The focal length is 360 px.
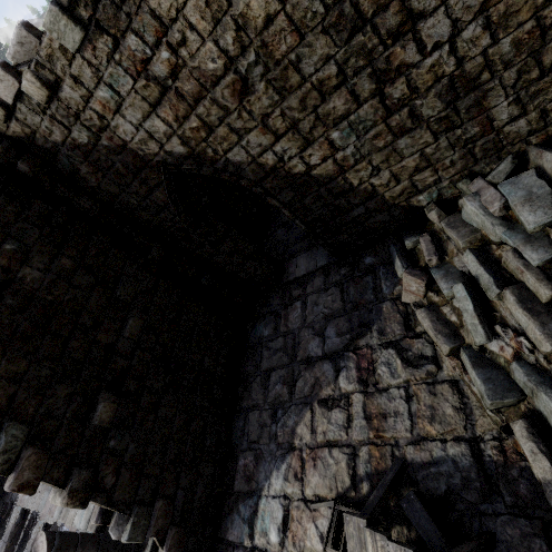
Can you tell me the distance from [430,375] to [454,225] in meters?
2.46

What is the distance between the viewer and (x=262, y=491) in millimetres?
6937

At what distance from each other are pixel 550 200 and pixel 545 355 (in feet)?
6.45

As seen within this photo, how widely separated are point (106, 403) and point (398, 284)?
19.6ft

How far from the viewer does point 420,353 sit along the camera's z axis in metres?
5.89

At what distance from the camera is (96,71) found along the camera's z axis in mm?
5354

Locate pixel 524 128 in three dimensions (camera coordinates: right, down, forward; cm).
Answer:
(370, -219, 529)

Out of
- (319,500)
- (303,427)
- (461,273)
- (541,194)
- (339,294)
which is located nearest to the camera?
(541,194)

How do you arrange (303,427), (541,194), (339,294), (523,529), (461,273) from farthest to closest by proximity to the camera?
(339,294) → (303,427) → (461,273) → (541,194) → (523,529)

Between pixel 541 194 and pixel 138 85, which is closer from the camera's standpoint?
pixel 541 194

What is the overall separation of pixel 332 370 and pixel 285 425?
1530 mm

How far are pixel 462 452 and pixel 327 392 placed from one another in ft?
8.51

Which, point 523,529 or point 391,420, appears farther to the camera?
point 391,420

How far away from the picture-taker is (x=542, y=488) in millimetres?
3879

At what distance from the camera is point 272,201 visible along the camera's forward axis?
716cm

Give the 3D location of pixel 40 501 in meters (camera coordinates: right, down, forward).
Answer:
(-9.29, 8.93, 14.05)

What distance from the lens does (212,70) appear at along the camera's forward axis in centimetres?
509

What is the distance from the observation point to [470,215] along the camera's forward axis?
5500 millimetres

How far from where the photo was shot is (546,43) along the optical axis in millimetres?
4374

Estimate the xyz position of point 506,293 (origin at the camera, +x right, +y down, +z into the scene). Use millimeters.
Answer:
(2943, 226, 4508)

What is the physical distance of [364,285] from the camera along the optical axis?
7473 mm

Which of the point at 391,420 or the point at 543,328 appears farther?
the point at 391,420

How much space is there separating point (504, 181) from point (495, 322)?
79.4 inches
